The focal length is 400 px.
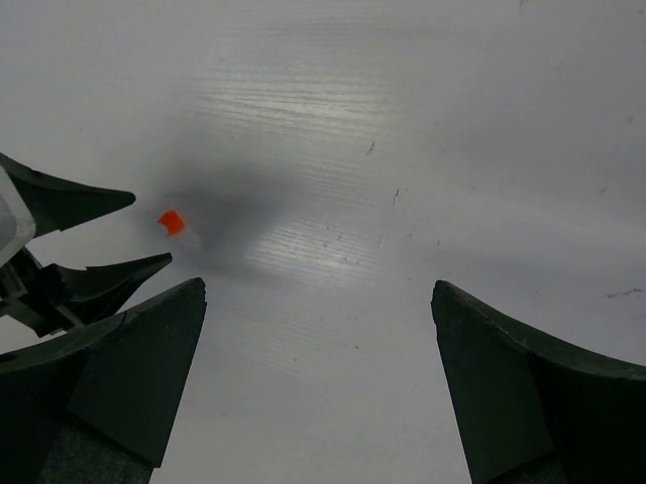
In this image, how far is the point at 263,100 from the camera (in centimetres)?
29.1

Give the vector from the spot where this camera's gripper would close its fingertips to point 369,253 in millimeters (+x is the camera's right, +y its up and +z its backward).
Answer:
(34, 9, -140)

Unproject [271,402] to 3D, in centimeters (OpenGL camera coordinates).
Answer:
(-5.4, -14.6, -35.4)

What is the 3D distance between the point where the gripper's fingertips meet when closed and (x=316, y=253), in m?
0.155

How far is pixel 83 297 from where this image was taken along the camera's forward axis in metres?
0.225

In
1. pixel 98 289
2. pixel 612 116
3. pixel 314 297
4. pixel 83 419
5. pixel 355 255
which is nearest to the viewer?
pixel 83 419

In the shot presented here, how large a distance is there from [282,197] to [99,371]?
8.98 inches

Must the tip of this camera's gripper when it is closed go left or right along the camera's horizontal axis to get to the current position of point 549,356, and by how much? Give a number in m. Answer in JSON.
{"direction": "right", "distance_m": 0.048}

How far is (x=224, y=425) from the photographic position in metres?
0.381

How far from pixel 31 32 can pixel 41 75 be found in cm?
3.6

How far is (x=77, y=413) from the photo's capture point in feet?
0.252

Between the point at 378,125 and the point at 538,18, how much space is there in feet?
0.354

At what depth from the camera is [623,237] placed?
23.2cm

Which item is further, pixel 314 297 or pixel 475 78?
pixel 314 297

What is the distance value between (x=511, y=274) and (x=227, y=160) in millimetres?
223

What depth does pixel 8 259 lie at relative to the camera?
0.205 meters

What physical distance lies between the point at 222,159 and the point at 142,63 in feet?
0.345

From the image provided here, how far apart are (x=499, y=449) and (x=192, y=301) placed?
0.102 metres

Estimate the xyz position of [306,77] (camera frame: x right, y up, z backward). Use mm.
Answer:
(-17, 113, -276)

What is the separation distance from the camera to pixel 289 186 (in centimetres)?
29.9

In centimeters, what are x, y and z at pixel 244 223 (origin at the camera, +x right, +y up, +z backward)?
(-7.0, 1.3, -32.1)

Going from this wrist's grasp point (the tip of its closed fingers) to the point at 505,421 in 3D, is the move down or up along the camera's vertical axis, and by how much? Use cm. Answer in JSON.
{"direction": "down", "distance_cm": 2.2}

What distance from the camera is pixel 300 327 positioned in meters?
0.325

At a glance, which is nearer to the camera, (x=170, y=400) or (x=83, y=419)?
(x=83, y=419)

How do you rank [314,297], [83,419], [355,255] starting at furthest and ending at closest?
[314,297] > [355,255] > [83,419]

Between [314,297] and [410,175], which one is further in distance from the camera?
[314,297]

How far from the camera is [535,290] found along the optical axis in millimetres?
255
